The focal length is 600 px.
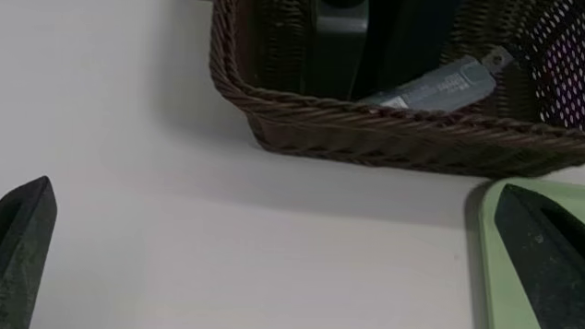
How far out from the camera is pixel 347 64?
0.418 m

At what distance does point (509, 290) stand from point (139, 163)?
0.932 ft

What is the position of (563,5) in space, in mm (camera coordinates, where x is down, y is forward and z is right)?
(-125, 509, 214)

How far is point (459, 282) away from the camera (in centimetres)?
42.7

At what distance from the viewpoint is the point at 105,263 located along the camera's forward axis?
40.0cm

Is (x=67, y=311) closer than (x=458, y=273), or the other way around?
(x=67, y=311)

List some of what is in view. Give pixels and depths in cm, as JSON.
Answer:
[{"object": "grey tube", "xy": [438, 89], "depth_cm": 46.7}]

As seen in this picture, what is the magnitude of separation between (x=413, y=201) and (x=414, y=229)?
25 millimetres

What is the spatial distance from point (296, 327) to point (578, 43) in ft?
1.021

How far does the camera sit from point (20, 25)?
518 millimetres

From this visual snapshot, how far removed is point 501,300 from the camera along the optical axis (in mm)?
420

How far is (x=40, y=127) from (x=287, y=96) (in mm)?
215

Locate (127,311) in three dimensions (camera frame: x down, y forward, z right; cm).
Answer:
(9.8, 38.1, -11.0)

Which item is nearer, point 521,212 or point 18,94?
point 521,212

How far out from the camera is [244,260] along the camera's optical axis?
415mm

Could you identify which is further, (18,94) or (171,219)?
(18,94)

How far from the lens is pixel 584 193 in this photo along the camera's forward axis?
1.562 feet

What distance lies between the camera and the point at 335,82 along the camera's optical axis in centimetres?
43.3
